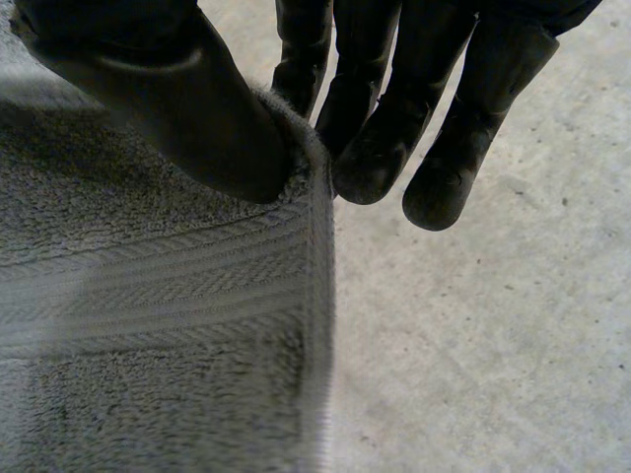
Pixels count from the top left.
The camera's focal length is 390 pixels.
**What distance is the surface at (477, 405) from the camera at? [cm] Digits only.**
59.5

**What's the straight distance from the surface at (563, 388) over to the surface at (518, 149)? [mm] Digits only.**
364

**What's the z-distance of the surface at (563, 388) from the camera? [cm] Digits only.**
56.5

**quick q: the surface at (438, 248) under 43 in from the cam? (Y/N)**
Y

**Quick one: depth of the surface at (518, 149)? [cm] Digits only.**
59.9

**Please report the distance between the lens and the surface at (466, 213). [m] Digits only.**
0.615

